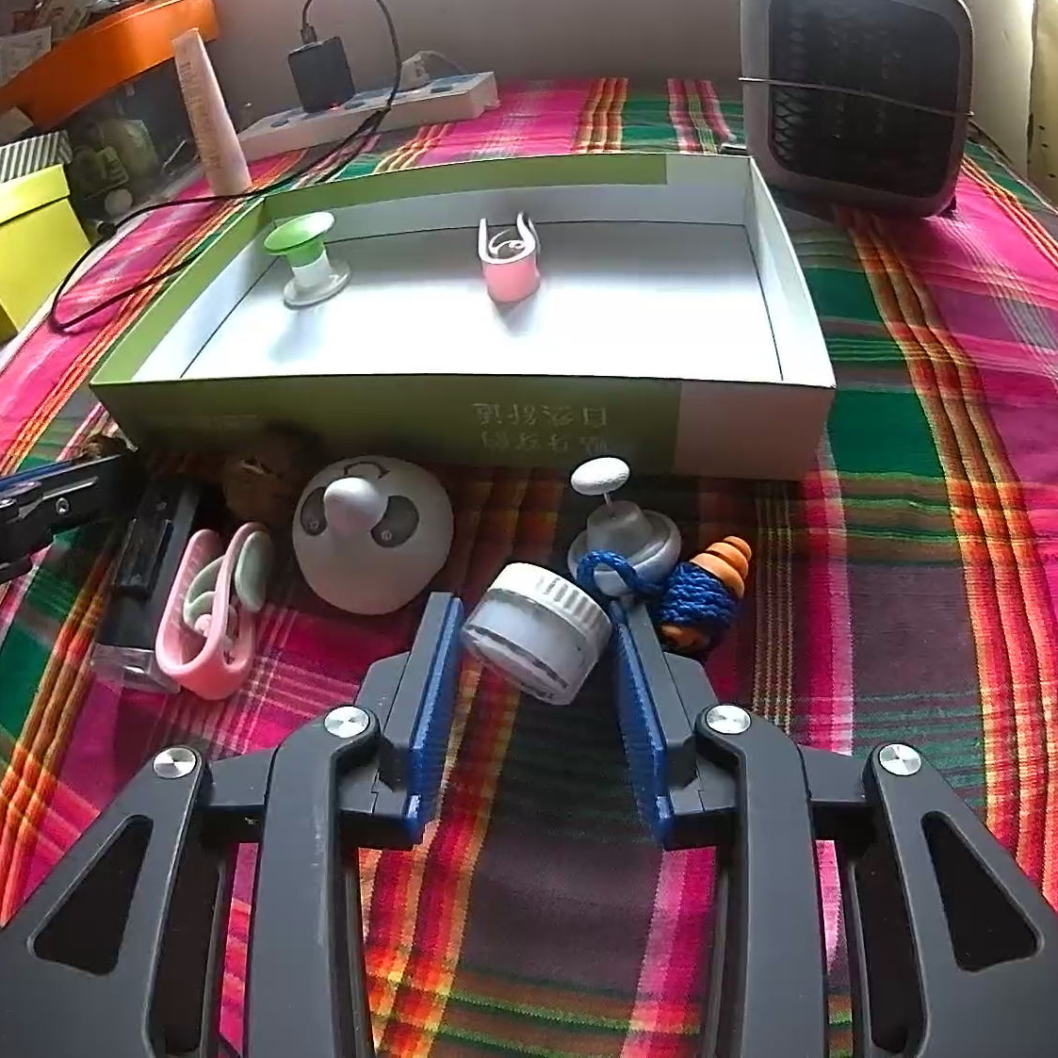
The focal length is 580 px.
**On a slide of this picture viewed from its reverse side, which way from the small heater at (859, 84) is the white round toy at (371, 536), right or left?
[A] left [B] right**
B

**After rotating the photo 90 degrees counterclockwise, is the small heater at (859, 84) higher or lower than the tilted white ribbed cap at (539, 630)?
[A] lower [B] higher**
B

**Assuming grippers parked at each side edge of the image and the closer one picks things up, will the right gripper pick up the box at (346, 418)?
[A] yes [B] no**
B

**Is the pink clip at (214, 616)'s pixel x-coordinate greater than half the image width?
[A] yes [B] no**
B

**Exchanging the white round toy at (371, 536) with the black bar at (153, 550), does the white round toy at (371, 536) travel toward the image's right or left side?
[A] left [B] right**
A

